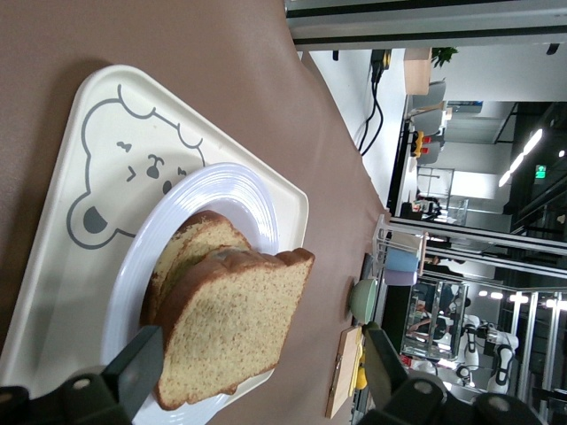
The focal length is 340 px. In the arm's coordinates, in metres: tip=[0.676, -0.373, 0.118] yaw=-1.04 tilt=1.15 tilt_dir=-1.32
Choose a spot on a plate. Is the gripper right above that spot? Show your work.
Plate: at (229, 189)
Spot straight below the gripper: (128, 303)
Offset right in the picture ≈ 0.112 m
Offset up in the picture ≈ 0.040 m
Picture right, in the arm's axes = (cos(yaw), sin(yaw)) = (cos(-1.04), sin(-1.04)) = (0.506, -0.862)
Picture up, in the arm's axes = (-sin(yaw), cos(yaw)) = (0.862, 0.506)
Move = offset right × picture right + offset up × picture up = 0.112 × (0.506, -0.862) + 0.040 × (0.862, 0.506) = (0.091, -0.076) m
Goal = tip + move = (0.676, -0.373) + (0.091, -0.076) = (0.767, -0.449) m
Length of the move = √(0.091² + (-0.076)²) = 0.119 m
Lined up (within 0.02 m)? 0.119 ≥ 0.02, so no
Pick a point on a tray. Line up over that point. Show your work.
Tray: at (133, 139)
Spot straight below the gripper: (128, 303)
Offset right in the picture ≈ 0.048 m
Offset up in the picture ≈ 0.088 m
Picture right, in the arm's axes = (cos(yaw), sin(yaw)) = (cos(-1.04), sin(-1.04)) = (0.506, -0.862)
Picture up, in the arm's axes = (-sin(yaw), cos(yaw)) = (0.862, 0.506)
Move = offset right × picture right + offset up × picture up = 0.048 × (0.506, -0.862) + 0.088 × (0.862, 0.506) = (0.100, 0.003) m
Goal = tip + move = (0.676, -0.373) + (0.100, 0.003) = (0.776, -0.370) m
Length of the move = √(0.100² + 0.003²) = 0.100 m
Lined up before moving (within 0.02 m)? 0.100 ≥ 0.02, so no
